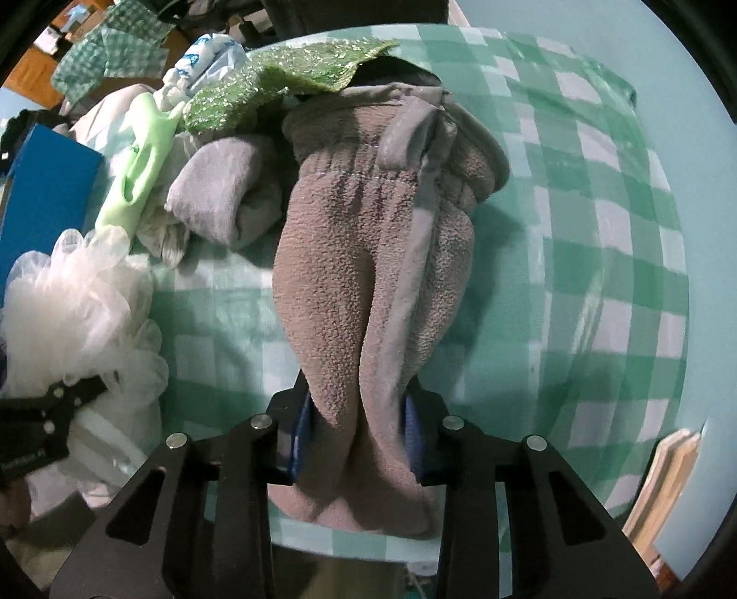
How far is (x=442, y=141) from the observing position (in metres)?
0.079

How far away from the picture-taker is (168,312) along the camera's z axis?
184mm

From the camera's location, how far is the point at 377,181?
8.6 centimetres

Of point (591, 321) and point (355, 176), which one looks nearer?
point (355, 176)

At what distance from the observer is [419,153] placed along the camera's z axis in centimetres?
8.0

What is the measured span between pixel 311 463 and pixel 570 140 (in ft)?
0.790

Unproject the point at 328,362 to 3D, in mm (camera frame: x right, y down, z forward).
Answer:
(-9, 20, 89)

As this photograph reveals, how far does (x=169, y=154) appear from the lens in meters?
0.129

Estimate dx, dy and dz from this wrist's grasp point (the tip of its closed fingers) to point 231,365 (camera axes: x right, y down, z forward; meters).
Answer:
(-0.084, 0.007, 0.041)

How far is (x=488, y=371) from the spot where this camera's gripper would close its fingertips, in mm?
73

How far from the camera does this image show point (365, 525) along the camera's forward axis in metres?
0.100

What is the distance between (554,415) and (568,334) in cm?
4.9

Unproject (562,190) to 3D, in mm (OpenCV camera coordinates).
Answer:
(129, -68, 135)

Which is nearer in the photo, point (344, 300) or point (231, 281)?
point (344, 300)

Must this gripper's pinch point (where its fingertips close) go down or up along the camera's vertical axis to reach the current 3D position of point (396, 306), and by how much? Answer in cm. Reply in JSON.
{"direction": "up", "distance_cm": 3.4}

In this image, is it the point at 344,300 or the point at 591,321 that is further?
the point at 591,321

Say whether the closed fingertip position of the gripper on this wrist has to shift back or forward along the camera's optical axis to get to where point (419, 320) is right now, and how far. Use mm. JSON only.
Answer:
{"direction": "back", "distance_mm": 43}

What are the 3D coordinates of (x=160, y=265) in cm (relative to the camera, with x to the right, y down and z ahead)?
(-15.8, -2.6, 18.7)

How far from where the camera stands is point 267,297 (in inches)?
6.63

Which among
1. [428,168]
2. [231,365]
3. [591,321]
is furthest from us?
[231,365]

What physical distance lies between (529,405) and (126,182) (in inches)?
10.81

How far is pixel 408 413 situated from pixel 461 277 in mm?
47

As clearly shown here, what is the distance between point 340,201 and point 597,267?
159 millimetres

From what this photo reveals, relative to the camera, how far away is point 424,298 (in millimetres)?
86

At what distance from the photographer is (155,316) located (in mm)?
187

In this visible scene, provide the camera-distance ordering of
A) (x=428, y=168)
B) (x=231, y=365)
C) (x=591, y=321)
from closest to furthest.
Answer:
(x=428, y=168), (x=591, y=321), (x=231, y=365)

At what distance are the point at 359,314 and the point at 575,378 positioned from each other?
142 millimetres
